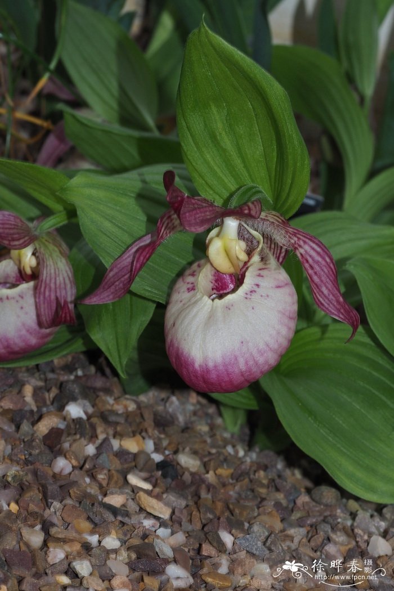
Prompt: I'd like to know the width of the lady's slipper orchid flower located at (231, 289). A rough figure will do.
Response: 9 centimeters

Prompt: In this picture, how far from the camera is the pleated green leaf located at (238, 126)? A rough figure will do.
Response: 37 centimeters

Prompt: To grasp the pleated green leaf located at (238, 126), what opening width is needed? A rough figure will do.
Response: 4 centimeters

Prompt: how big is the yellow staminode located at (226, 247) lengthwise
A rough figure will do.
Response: 2 centimeters

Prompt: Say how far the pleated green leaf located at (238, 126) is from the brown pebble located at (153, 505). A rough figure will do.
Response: 16 centimeters

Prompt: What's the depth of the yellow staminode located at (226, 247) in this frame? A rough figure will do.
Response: 37 centimeters

